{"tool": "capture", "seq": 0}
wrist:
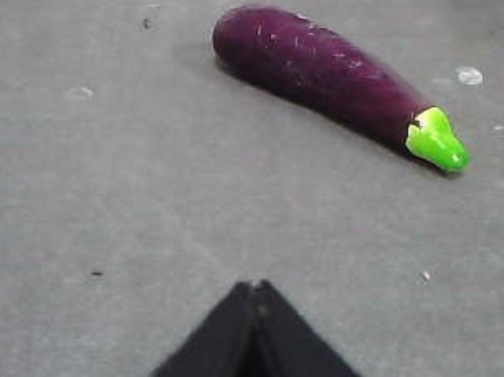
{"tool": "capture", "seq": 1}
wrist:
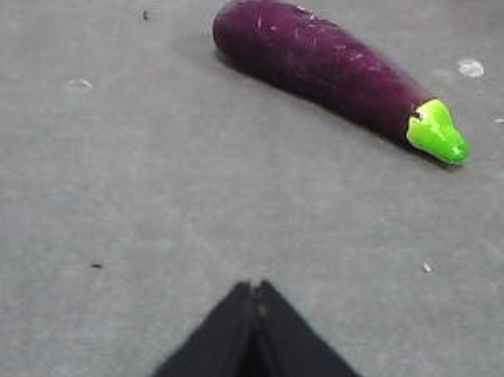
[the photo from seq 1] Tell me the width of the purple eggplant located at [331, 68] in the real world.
approximately 1.6 inches
